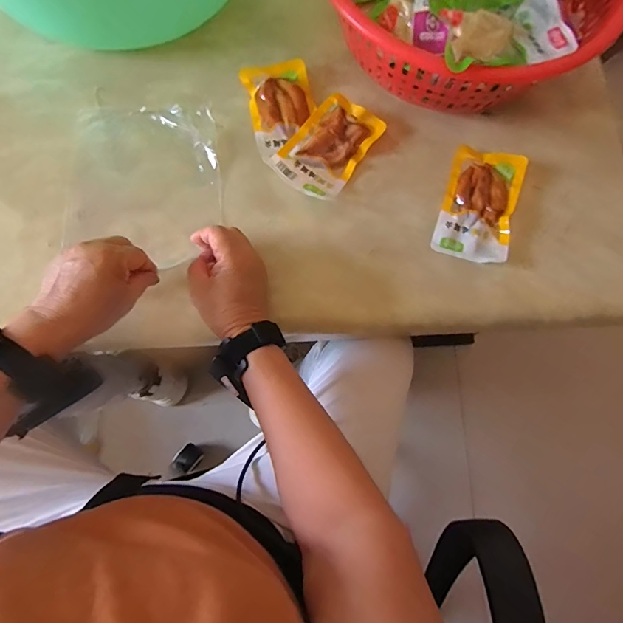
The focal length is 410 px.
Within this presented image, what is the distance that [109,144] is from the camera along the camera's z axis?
497 millimetres

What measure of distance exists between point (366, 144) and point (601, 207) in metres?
0.292

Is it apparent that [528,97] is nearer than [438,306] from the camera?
No

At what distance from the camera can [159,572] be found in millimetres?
227

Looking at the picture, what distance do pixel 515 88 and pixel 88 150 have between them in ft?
1.634

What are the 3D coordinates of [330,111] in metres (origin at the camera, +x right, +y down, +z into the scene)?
(0.023, -0.242, 0.496)

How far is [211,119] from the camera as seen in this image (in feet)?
1.655

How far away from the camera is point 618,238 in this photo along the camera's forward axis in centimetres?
48.2

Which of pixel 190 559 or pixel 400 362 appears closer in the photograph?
pixel 190 559

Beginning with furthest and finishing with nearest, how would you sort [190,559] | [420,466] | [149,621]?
[420,466]
[190,559]
[149,621]

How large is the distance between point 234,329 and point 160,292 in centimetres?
12.2

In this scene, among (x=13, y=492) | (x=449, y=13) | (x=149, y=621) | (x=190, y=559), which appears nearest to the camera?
(x=149, y=621)

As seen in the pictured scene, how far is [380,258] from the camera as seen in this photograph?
0.464 meters

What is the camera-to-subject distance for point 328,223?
0.465 m

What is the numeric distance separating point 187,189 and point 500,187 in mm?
366

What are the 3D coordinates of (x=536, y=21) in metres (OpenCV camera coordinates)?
(0.228, -0.294, 0.417)

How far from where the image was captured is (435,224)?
479 millimetres

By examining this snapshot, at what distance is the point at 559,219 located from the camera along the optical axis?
1.593ft

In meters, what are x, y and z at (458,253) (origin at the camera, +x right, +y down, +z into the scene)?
(0.167, -0.066, 0.467)

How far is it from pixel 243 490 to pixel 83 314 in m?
0.246

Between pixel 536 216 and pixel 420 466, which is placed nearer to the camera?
pixel 536 216

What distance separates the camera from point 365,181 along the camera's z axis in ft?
1.607

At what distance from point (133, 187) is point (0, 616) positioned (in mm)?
417
